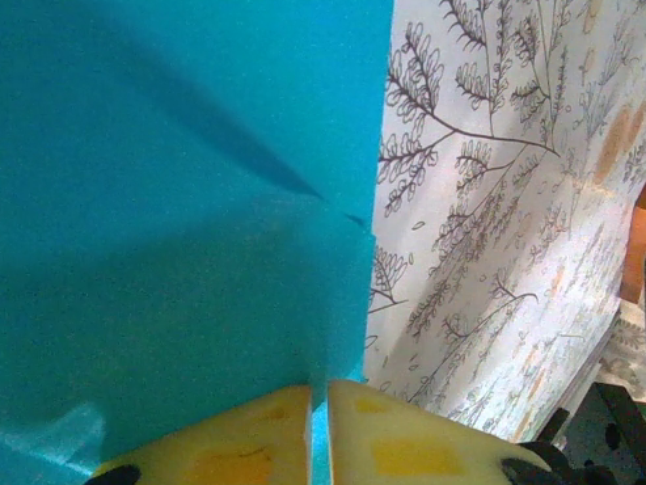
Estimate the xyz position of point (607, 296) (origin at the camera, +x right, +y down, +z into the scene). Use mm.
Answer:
(251, 48, 457)

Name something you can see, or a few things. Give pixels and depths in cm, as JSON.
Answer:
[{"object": "counter", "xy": [502, 167], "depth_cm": 13.5}, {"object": "turquoise paper sheet", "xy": [122, 167], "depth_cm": 5.1}]

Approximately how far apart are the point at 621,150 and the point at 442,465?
24.2 cm

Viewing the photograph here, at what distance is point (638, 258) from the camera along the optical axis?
0.44 m

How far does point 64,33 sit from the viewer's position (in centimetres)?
4.2

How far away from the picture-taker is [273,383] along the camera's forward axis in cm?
8.6

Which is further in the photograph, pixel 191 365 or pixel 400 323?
pixel 400 323

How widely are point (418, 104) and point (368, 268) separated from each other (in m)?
0.03

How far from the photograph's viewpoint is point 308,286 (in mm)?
83

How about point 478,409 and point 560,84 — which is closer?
point 560,84

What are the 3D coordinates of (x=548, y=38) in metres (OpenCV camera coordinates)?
(0.056, -0.051, 0.126)

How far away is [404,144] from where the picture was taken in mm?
92

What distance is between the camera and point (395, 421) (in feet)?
0.25

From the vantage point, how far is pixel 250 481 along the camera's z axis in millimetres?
62

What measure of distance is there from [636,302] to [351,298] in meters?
0.54

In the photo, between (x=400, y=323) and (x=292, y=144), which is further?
(x=400, y=323)

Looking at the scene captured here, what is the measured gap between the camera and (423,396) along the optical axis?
0.16m

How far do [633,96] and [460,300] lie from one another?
15.1 centimetres
